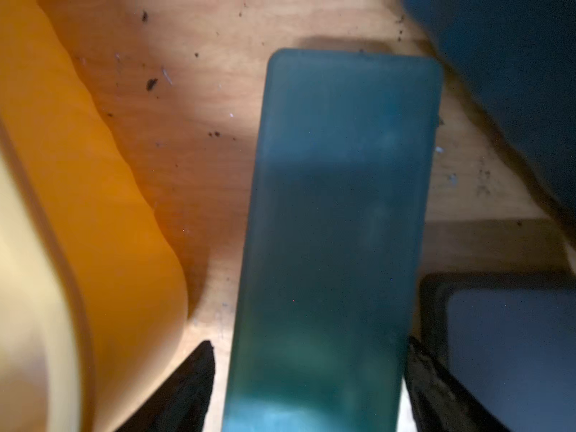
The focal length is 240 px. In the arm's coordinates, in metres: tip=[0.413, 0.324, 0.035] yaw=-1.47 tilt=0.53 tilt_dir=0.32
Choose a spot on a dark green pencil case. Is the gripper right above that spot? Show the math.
Dark green pencil case: at (333, 224)
Spot straight below the gripper: (314, 354)
Error right in the image ≈ 0.007 m
Error up in the image ≈ 0.048 m
Image right, in the arm's axes = (cos(yaw), sin(yaw)) = (cos(-1.47), sin(-1.47)) = (0.101, -0.995)
Image up, in the arm's axes = (-sin(yaw), cos(yaw)) = (0.995, 0.101)
Move = error right · image right + error up · image up = 0.007 · (0.101, -0.995) + 0.048 · (0.995, 0.101) = (0.048, -0.002) m
New position = tip + move = (0.413, 0.324) + (0.048, -0.002) = (0.461, 0.322) m
Length of the move = √(0.048² + (-0.002)²) = 0.048 m
Lined up (within 0.02 m)? 0.048 ≥ 0.02, so no
